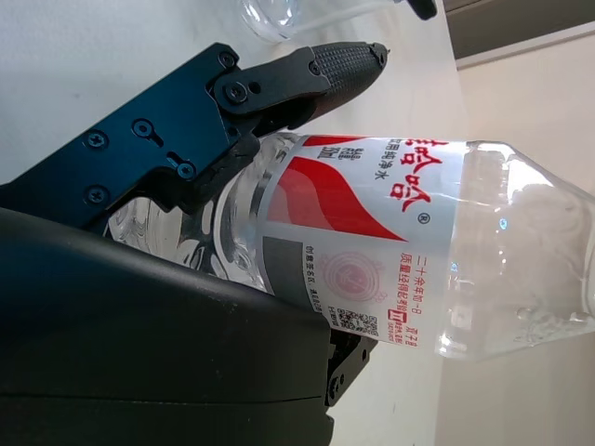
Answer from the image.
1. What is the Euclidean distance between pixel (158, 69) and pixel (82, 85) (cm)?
Somewhere around 3.9 centimetres.
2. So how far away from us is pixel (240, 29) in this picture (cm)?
I'd say 21.8 centimetres.
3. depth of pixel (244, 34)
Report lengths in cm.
I'd estimate 22.2 centimetres.
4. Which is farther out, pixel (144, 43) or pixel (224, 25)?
Pixel (224, 25), by depth.
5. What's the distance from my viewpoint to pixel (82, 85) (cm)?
14.4 centimetres from the camera.
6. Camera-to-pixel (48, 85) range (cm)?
Roughly 13.5 centimetres.
